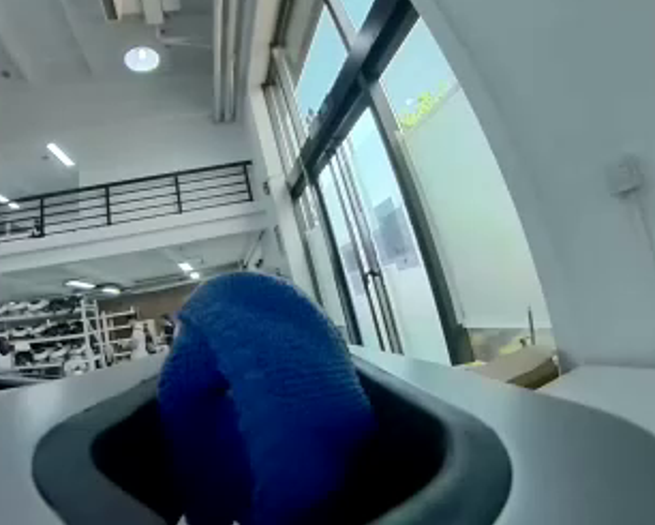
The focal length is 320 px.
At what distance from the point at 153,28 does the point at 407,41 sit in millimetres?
4435

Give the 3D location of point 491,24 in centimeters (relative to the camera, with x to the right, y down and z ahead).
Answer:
(58.2, -75.0, 85.1)

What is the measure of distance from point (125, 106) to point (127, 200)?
185.6cm

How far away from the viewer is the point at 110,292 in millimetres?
5801

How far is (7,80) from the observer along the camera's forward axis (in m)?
3.54

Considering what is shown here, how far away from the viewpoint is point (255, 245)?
618.8 cm

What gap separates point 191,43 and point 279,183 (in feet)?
8.91

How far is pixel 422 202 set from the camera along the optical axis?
2.01 meters

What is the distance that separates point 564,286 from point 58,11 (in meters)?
6.26

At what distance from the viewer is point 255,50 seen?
376.2 centimetres

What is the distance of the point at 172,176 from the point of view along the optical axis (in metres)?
4.97

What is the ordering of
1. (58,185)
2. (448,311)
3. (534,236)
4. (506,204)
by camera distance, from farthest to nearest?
(58,185) > (448,311) > (506,204) > (534,236)

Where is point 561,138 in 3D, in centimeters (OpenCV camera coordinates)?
(70.0, -32.4, 81.3)

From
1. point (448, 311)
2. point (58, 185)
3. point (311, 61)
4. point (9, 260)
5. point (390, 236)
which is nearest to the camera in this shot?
point (448, 311)

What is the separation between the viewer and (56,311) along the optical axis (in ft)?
13.90

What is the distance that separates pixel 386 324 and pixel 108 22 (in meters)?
5.58

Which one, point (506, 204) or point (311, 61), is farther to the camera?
point (311, 61)

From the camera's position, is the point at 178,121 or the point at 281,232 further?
the point at 178,121

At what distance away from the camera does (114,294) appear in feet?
19.18

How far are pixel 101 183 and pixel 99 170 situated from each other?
0.25 m

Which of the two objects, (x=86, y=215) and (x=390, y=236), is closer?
(x=390, y=236)

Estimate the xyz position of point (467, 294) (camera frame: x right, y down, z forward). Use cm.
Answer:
(81.8, 20.4, 188.7)

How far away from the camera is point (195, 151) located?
5.17m
